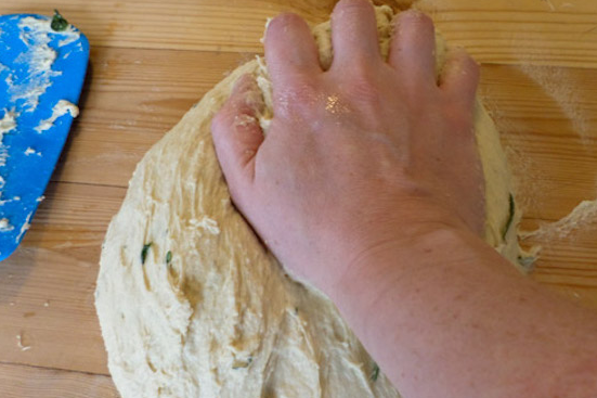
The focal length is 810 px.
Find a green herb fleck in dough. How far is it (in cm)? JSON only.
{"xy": [509, 216], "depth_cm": 34.5}
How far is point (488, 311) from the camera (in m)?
0.24
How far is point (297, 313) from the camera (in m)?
0.31
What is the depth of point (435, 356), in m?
0.24
